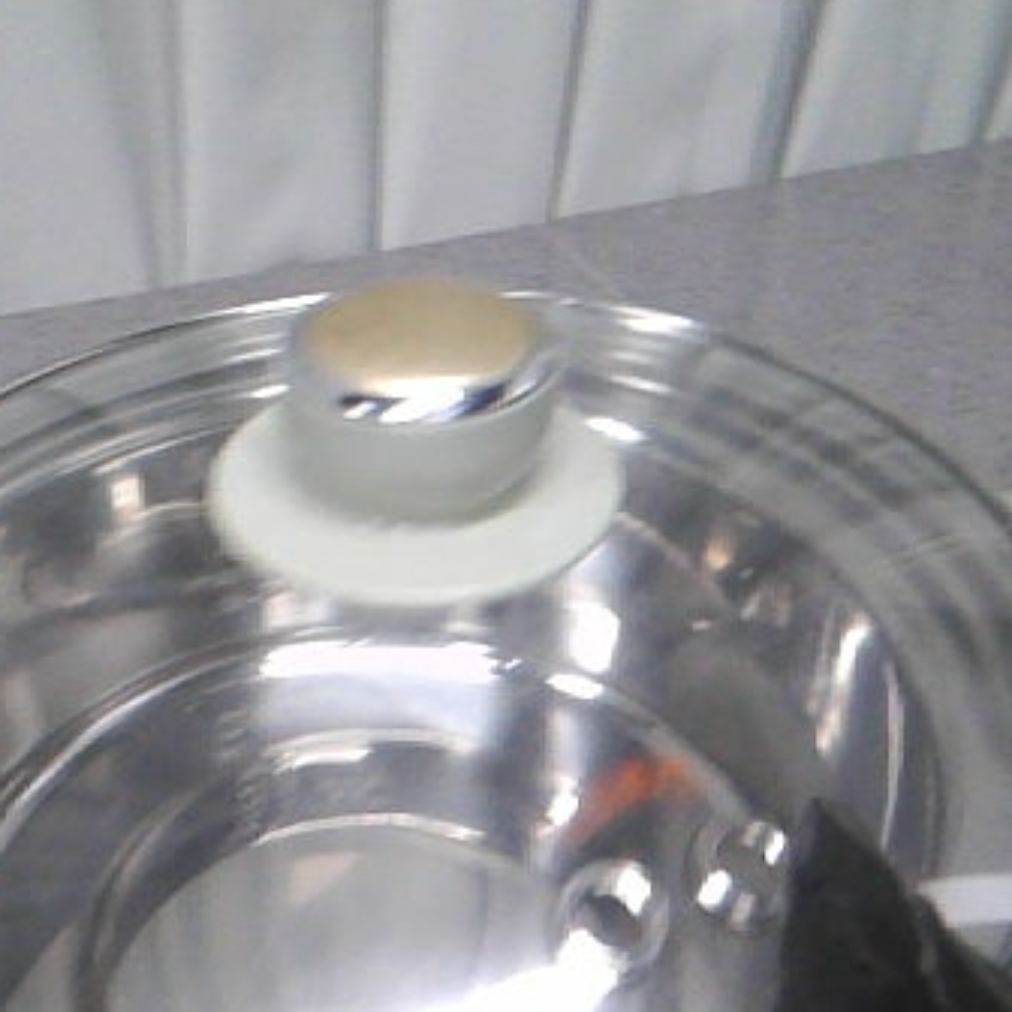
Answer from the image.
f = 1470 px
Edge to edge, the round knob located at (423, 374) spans 4.1cm.
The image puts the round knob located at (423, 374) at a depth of 22.6cm.
